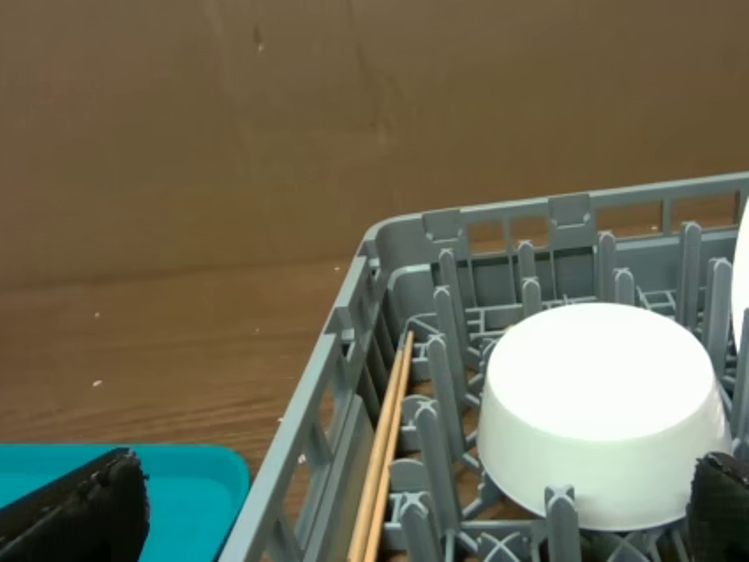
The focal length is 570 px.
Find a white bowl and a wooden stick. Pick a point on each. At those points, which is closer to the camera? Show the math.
White bowl: pixel (603, 418), depth ~ 22.6 cm
Wooden stick: pixel (395, 425), depth ~ 35.3 cm
Comparison: 22.6 < 35.3
Closer to the camera: white bowl
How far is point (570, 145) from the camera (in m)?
0.571
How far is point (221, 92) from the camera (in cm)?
59.5
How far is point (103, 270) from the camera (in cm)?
71.7
